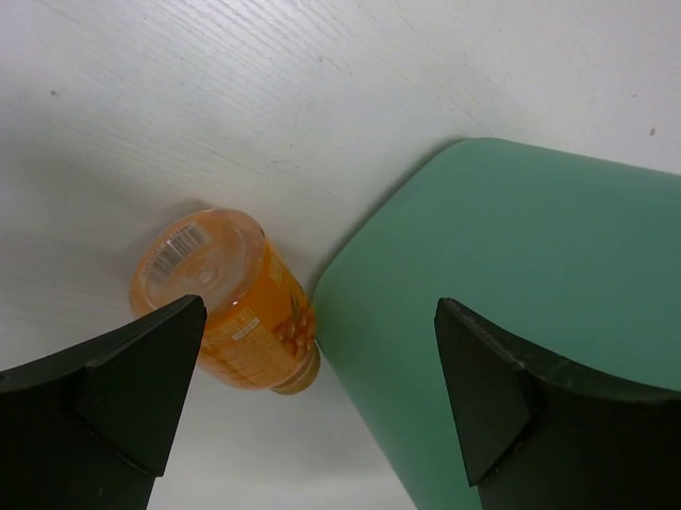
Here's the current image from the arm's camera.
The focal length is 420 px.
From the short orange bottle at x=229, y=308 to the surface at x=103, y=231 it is 82 millimetres.
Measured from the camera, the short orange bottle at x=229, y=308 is 160 millimetres away.
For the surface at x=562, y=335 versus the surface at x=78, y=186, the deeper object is the surface at x=78, y=186.
